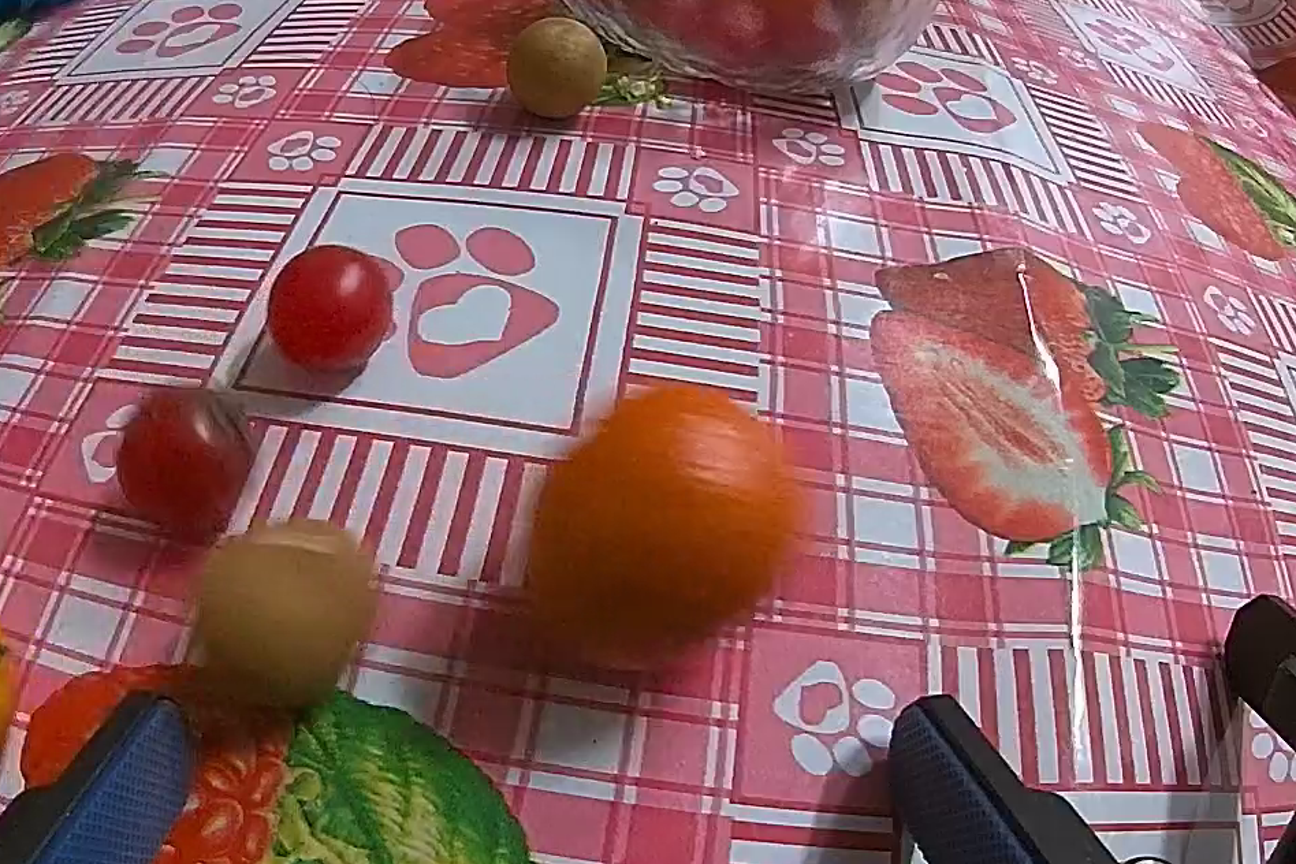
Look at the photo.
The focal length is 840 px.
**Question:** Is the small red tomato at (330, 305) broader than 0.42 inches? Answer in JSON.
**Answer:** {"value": true}

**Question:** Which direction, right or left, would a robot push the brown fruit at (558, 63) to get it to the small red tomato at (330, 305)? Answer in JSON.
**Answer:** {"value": "left"}

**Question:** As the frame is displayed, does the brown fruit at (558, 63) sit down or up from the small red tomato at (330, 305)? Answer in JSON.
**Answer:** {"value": "up"}

